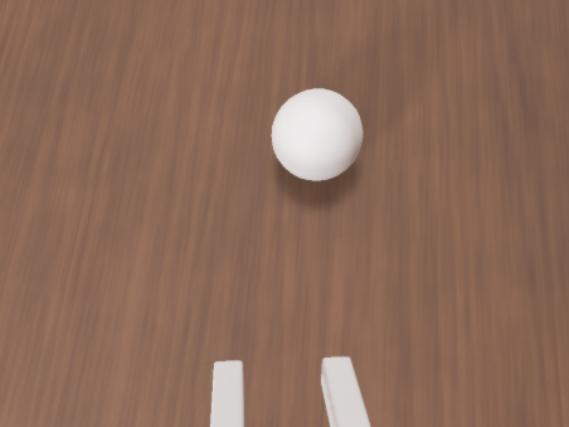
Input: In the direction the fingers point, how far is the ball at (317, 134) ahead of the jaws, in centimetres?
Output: around 8.3 cm
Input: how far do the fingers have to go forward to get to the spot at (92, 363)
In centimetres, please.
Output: around 6.0 cm
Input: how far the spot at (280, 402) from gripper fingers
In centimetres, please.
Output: around 7.3 cm
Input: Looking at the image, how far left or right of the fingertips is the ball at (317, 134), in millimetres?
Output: 20 mm to the right
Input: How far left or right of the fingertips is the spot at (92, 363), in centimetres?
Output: 7.6 cm to the left
